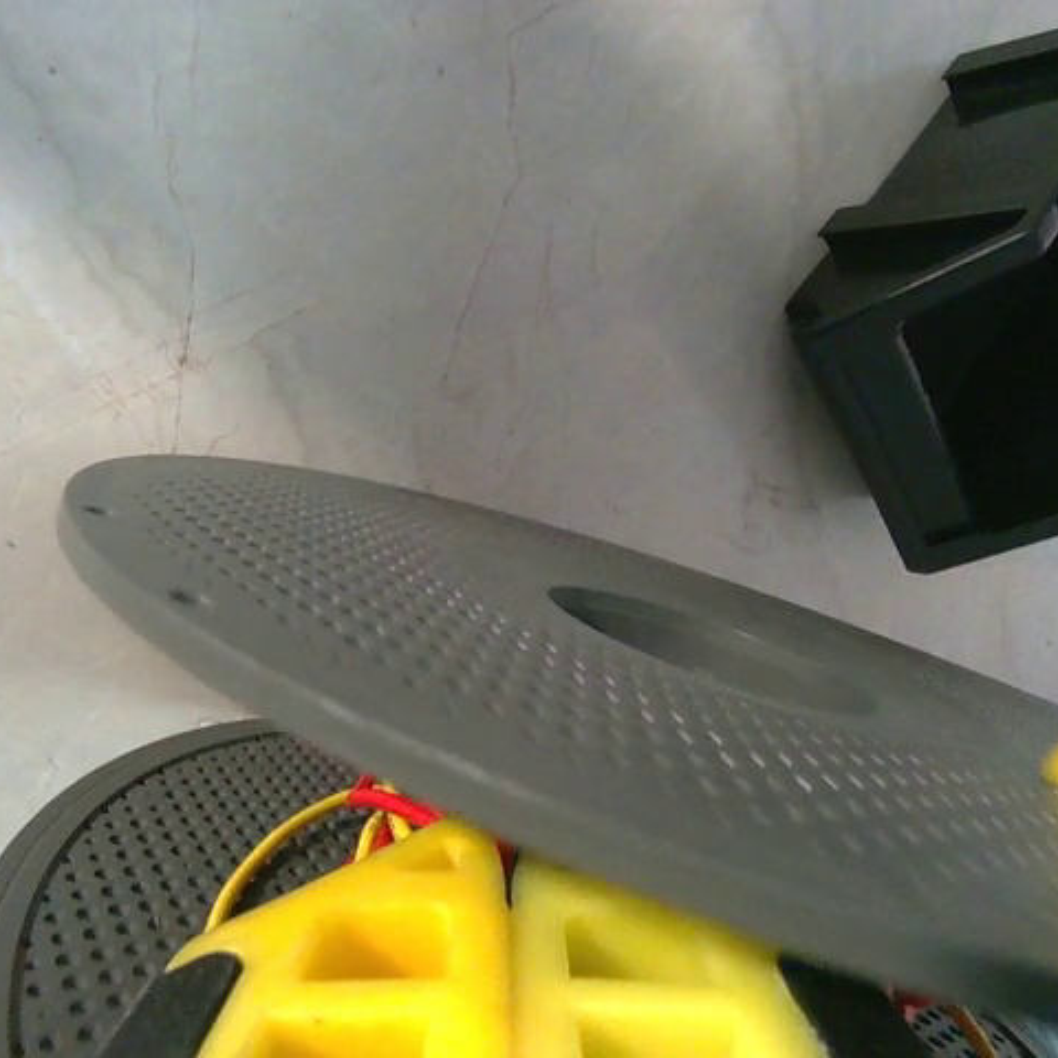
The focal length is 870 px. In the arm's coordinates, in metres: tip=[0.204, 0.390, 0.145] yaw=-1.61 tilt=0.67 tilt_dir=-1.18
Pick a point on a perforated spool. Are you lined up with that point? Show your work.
Perforated spool: at (732, 754)
Spot straight below the gripper: (163, 597)
Gap right in the picture ≈ 0.007 m
Gap up in the picture ≈ 0.018 m (as if seen from straight overhead; perspective puts the point's pixel below the landing spot)
Picture right, in the arm's axes = (cos(yaw), sin(yaw)) = (cos(-1.61), sin(-1.61)) = (-0.039, -0.999)
Picture up, in the arm's axes = (-sin(yaw), cos(yaw)) = (0.999, -0.039)
Move = gap right × picture right + gap up × picture up = 0.007 × (-0.039, -0.999) + 0.018 × (0.999, -0.039) = (0.018, -0.008) m
Goal = tip + move = (0.204, 0.390) + (0.018, -0.008) = (0.222, 0.382) m
Length of the move = √(0.018² + (-0.008)²) = 0.01970 m
Lined up (within 0.02 m)? 0.01970 < 0.02, so yes
